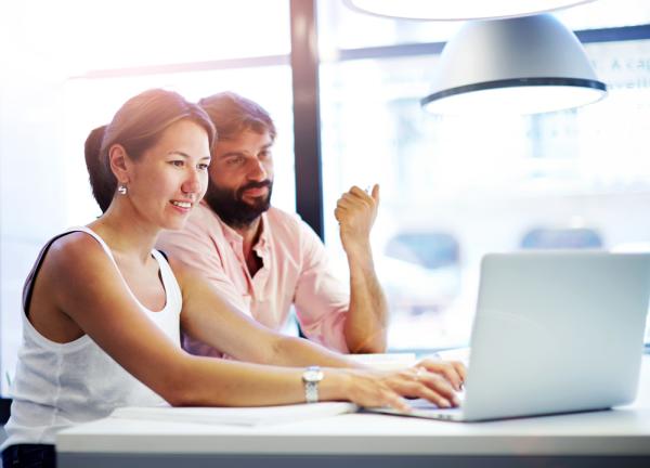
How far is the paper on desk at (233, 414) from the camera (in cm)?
197.7
